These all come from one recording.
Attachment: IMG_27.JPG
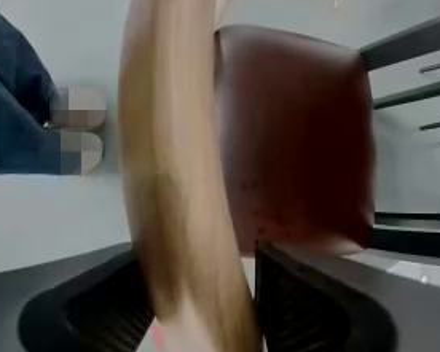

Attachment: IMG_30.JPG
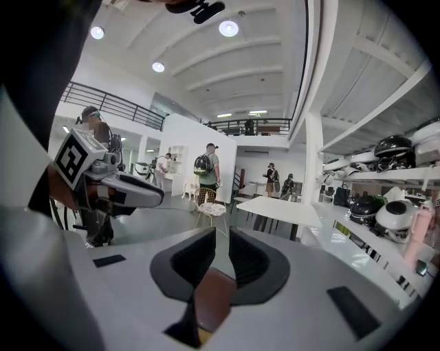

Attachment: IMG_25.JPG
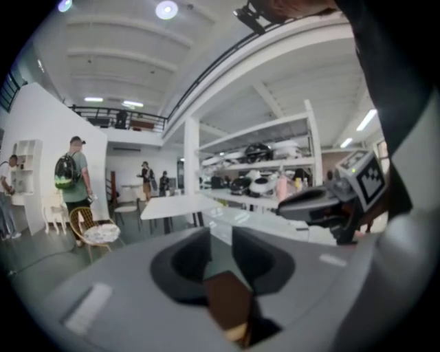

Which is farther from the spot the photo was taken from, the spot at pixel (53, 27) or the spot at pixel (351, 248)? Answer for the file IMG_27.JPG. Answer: The spot at pixel (53, 27) is further.
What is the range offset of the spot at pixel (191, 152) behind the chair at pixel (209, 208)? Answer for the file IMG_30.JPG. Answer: About 82.7 in.
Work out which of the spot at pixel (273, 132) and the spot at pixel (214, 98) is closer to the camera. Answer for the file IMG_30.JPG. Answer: The spot at pixel (273, 132).
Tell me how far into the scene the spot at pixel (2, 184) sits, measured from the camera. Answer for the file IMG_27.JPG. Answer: Depth: 25.2 in.
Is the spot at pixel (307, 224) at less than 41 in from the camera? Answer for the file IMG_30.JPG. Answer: yes
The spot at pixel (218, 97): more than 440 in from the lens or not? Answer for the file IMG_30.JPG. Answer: no
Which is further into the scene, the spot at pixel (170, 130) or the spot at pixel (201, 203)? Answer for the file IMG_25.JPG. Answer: The spot at pixel (170, 130) is the farther one.
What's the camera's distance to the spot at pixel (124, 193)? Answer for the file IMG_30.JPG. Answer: 4.3 in, roughly.
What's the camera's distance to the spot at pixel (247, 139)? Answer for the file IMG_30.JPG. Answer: Somewhere near 167.9 in.
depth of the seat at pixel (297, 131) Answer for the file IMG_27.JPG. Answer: Approximately 13.0 in.
